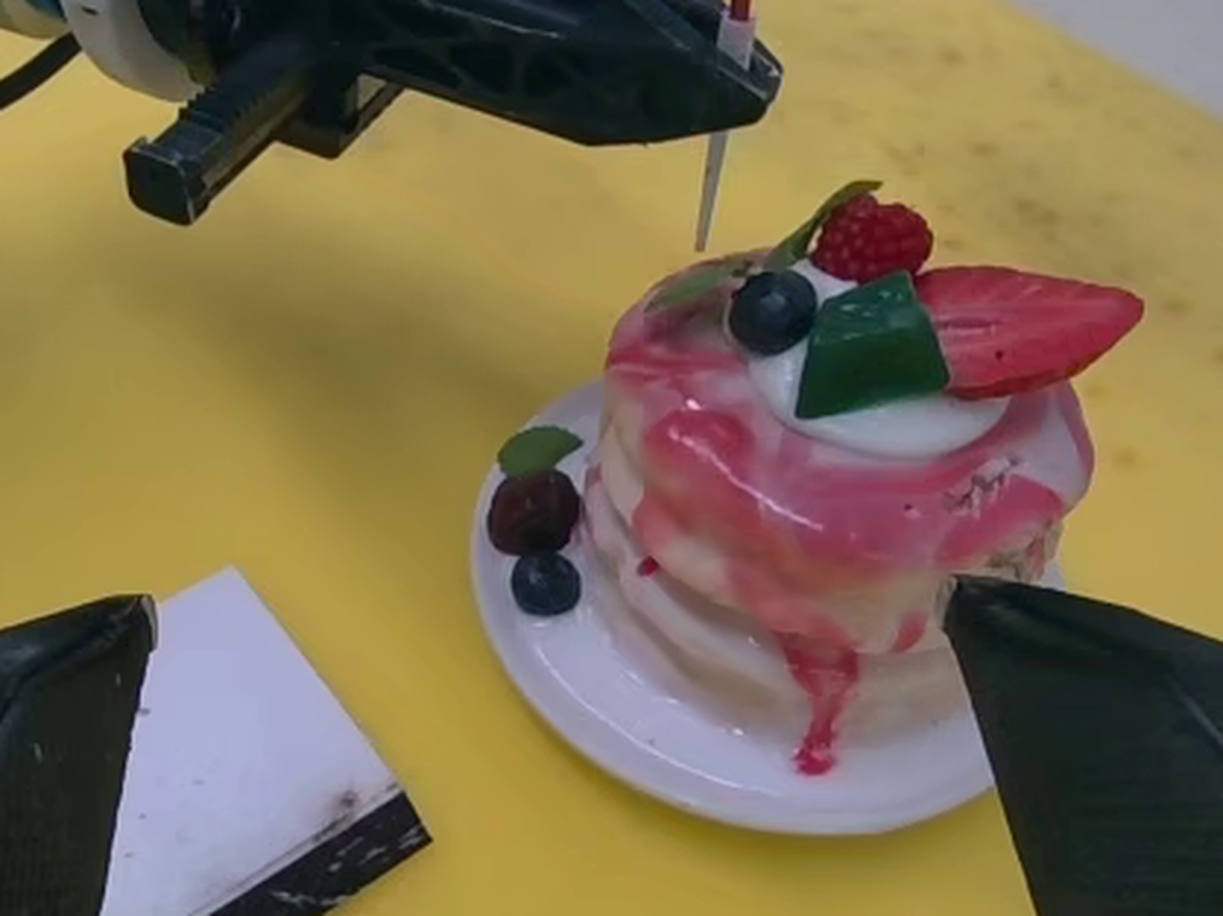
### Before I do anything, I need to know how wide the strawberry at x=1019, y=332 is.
My estimate is 2.9 cm.

